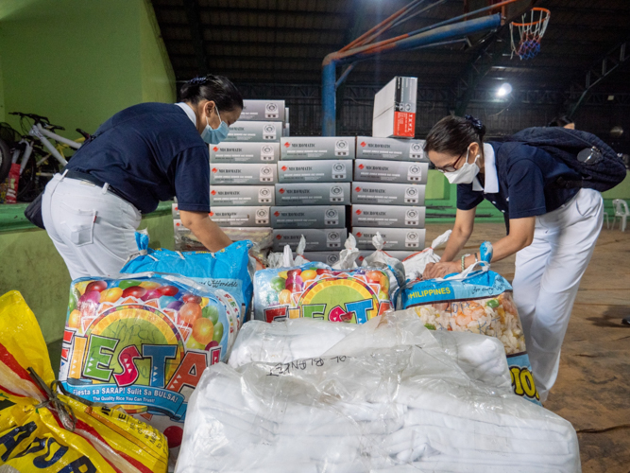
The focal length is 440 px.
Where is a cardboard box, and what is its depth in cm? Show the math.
Pixel: (313, 194)
Edges: (276, 194), (349, 193)
Size in the image = √((349 - 276)² + (194 - 193)²) = 73 px
True size ≈ 42.5 cm
Distance from the camera = focal length · true size / size in the image = 440 · 42.5 / 73 = 256.2 cm
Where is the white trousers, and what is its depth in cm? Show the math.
Pixel: (554, 280)
Edges: (541, 399), (581, 189)
Size in the image = √((581 - 541)² + (399 - 189)²) = 214 px
True size ≈ 87.1 cm
Distance from the camera = focal length · true size / size in the image = 440 · 87.1 / 214 = 179.1 cm
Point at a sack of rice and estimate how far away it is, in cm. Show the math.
Pixel: (475, 316)
Edges: (420, 280), (539, 401)
Size in the image = √((539 - 420)² + (401 - 280)²) = 170 px
True size ≈ 45.6 cm
Distance from the camera = focal length · true size / size in the image = 440 · 45.6 / 170 = 118.0 cm
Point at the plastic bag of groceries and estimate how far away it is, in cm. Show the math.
Pixel: (144, 342)
Edges: (61, 358), (237, 327)
Size in the image = √((237 - 61)² + (358 - 327)²) = 179 px
True size ≈ 36.8 cm
Distance from the camera = focal length · true size / size in the image = 440 · 36.8 / 179 = 90.5 cm
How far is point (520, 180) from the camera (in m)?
1.53
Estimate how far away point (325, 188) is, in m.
2.52
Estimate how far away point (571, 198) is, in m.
1.71
